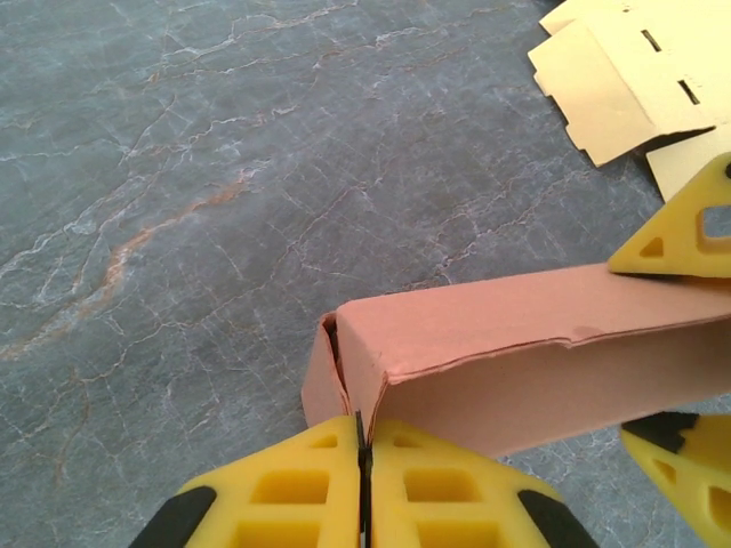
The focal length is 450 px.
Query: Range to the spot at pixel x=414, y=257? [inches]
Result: 9 inches.
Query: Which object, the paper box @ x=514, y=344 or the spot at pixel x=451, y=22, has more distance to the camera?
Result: The spot at pixel x=451, y=22.
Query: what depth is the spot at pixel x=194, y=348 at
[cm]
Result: 20 centimeters.
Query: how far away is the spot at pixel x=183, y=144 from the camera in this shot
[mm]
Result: 239 millimeters.
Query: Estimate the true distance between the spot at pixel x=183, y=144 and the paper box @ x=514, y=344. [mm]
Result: 213 millimeters.
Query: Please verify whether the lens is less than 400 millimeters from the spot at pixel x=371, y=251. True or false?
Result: True.
